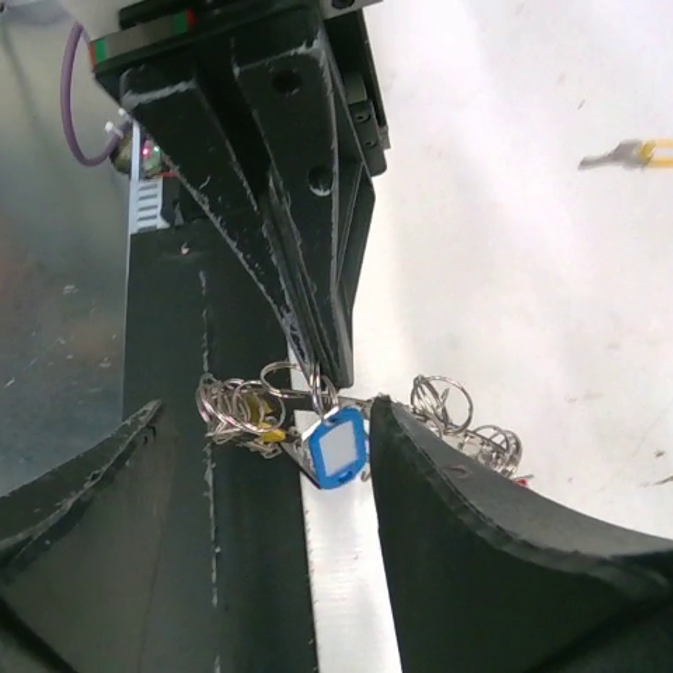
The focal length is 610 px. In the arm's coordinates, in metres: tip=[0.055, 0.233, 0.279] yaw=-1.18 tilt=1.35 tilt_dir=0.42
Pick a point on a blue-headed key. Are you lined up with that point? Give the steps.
Blue-headed key: at (337, 445)
Spot straight below the gripper: (332, 554)
Offset right in the picture ≈ 0.013 m
Offset up in the picture ≈ 0.012 m
Picture right, in the arm's axes = (cos(yaw), sin(yaw)) = (cos(-1.18), sin(-1.18)) = (0.381, -0.925)
Picture up, in the arm's axes = (-sin(yaw), cos(yaw)) = (0.925, 0.381)
Move = offset right × picture right + offset up × picture up = 0.013 × (0.381, -0.925) + 0.012 × (0.925, 0.381) = (0.016, -0.007) m
New position = tip + move = (0.055, 0.233) + (0.016, -0.007) = (0.071, 0.226) m
Distance to move = √(0.016² + (-0.007)²) = 0.017 m
Lined up (within 0.02 m)? 0.017 < 0.02, so yes
